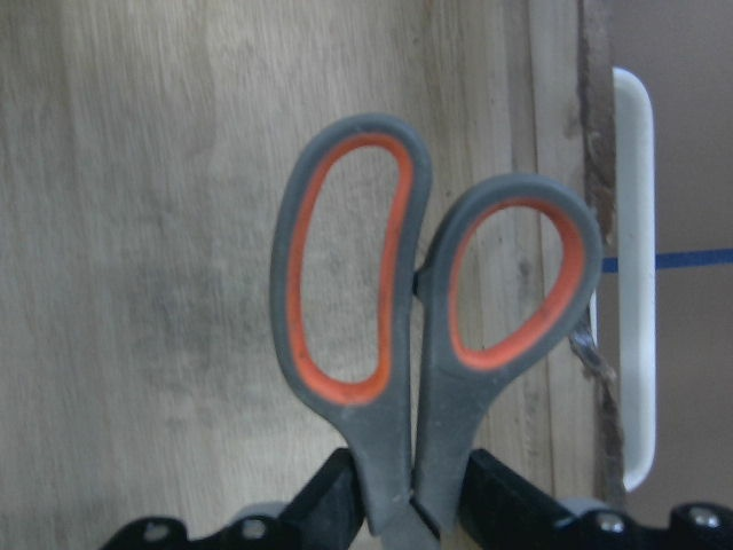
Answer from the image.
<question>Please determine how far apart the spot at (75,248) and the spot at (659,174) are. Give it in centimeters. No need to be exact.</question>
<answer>Approximately 32 cm.</answer>
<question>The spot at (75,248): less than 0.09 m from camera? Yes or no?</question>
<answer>No.</answer>
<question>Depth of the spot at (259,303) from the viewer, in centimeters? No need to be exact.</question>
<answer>Somewhere near 21 cm.</answer>
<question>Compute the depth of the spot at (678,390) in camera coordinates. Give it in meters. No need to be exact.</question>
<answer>Estimated at 0.35 m.</answer>
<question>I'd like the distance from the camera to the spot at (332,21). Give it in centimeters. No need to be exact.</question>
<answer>21 cm from the camera.</answer>
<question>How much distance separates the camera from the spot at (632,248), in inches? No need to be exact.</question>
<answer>The camera is 8 in from the spot at (632,248).</answer>
